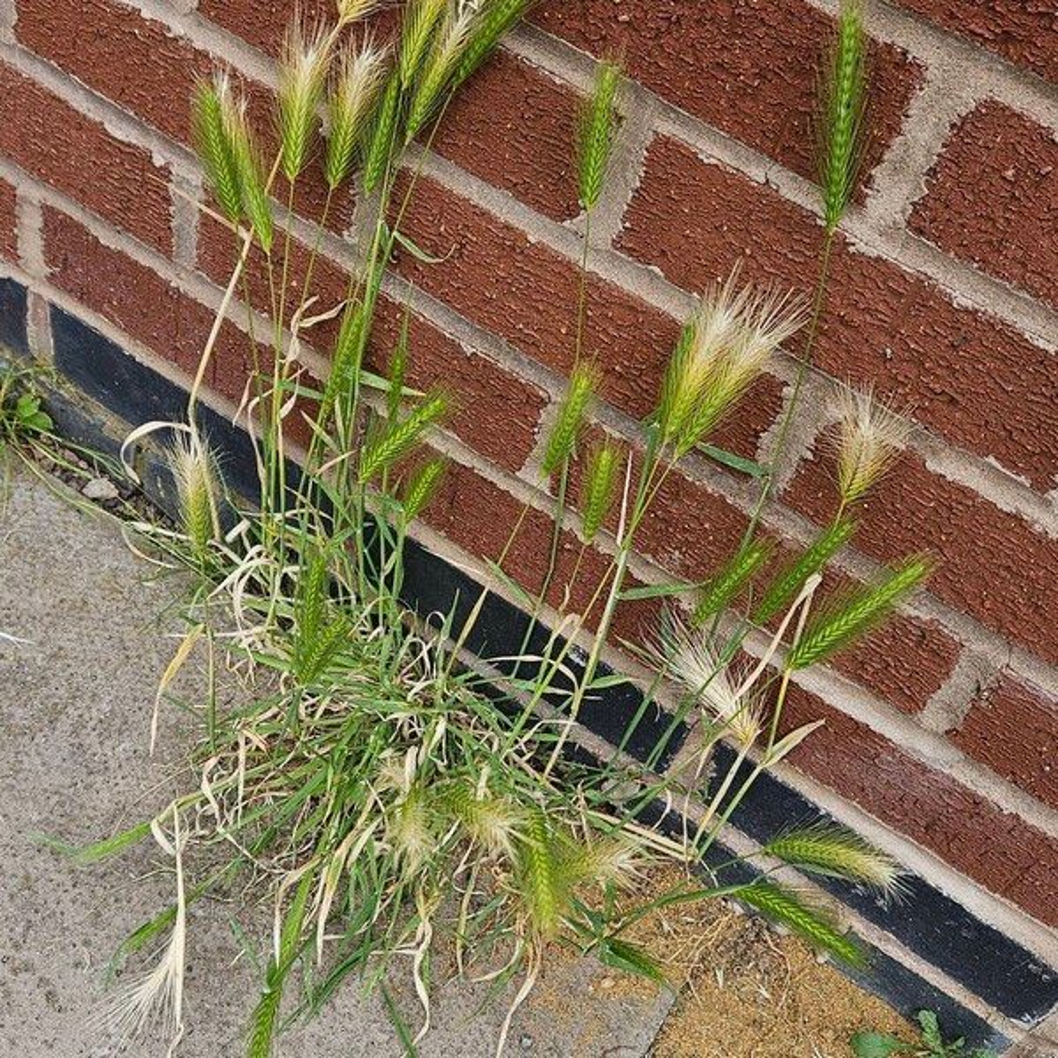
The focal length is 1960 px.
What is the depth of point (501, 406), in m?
1.167
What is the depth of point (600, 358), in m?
1.108
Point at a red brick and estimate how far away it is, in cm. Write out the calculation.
Position in the image: (432, 353)
Opposite edges: (203, 230), (535, 431)
Span in pixels = √((535 − 203)² + (431 − 230)²) = 388 px
Real span ≈ 23.3 cm
Depth = focal length × real span ÷ span in pixels = 1960 × 23.3 ÷ 388 = 117.7 cm
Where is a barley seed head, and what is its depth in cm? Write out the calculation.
Position in the image: (866, 441)
Opposite edges: (859, 498), (870, 390)
Span in pixels = √((870 − 859)² + (498 − 390)²) = 109 px
Real span ≈ 5.6 cm
Depth = focal length × real span ÷ span in pixels = 1960 × 5.6 ÷ 109 = 100.7 cm
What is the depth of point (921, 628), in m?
1.099
